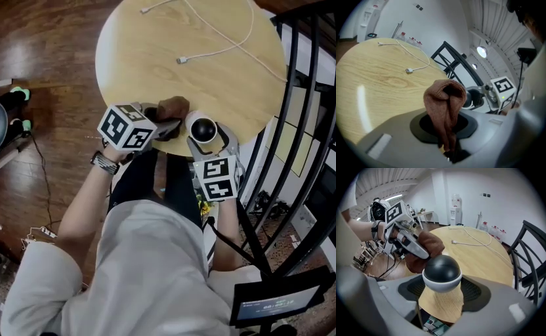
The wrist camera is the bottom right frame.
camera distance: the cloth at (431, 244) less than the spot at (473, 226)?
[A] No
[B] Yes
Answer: B
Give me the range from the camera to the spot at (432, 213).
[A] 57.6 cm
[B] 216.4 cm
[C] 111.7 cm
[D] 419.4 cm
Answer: B
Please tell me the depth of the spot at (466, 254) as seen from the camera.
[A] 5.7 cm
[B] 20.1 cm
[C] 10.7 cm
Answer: B
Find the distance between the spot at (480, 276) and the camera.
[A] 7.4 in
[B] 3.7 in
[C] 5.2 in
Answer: C
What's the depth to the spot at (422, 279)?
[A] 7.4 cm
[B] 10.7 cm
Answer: A
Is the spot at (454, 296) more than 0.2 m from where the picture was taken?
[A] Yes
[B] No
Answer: B
